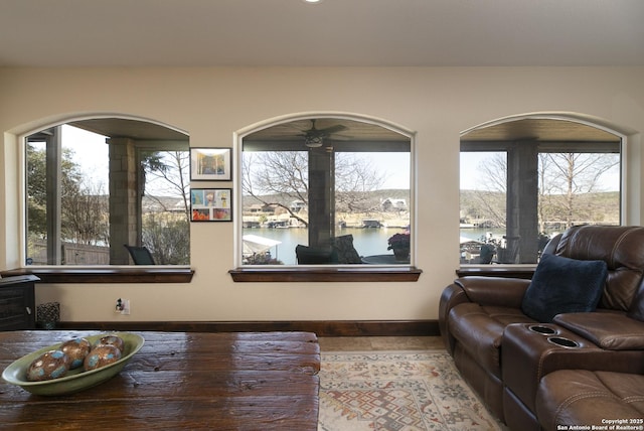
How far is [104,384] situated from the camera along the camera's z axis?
1175 mm

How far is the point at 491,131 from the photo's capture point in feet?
10.9

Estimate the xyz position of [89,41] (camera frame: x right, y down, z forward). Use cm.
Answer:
(-194, -144, 260)

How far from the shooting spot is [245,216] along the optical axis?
3.33 meters

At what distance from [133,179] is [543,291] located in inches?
152

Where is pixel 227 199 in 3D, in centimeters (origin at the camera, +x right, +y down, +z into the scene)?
(-94, -16, 313)

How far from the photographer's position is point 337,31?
2461 mm

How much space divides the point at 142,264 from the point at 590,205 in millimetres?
4817

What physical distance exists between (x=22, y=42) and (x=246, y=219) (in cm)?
236

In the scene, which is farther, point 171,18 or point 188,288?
point 188,288

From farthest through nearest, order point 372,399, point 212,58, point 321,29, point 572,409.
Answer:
point 212,58 > point 321,29 > point 372,399 > point 572,409

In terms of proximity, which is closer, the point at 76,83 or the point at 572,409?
the point at 572,409

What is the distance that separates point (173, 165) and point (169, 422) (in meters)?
2.86

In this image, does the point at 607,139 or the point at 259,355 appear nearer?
the point at 259,355

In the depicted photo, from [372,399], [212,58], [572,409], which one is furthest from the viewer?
[212,58]

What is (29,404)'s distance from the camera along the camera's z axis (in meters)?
1.05

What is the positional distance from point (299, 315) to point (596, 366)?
228 centimetres

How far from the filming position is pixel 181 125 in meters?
3.12

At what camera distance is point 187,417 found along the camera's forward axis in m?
0.98

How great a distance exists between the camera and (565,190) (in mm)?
3361

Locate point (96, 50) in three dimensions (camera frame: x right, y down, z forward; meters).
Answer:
(-1.99, -1.45, 2.75)

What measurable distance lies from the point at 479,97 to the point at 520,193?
3.72 ft

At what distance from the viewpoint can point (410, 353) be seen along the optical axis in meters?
2.73
